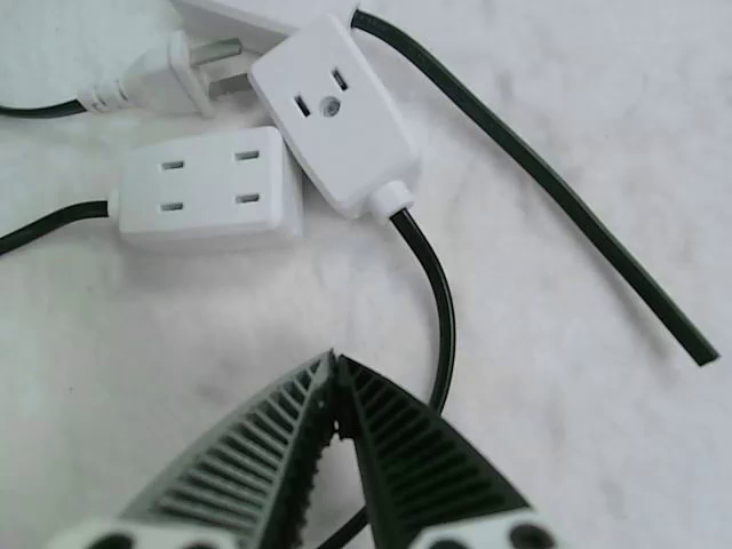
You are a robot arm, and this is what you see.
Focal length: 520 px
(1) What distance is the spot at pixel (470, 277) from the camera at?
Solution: 0.142m.
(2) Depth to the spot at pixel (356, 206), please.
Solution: 0.136m.
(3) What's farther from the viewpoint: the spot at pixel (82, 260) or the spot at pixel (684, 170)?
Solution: The spot at pixel (82, 260).
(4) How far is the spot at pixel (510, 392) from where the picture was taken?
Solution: 0.135m.
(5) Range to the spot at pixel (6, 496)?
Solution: 0.156m.
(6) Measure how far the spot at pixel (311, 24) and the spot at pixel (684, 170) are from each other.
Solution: 0.107m.
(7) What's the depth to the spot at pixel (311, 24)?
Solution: 0.141m.
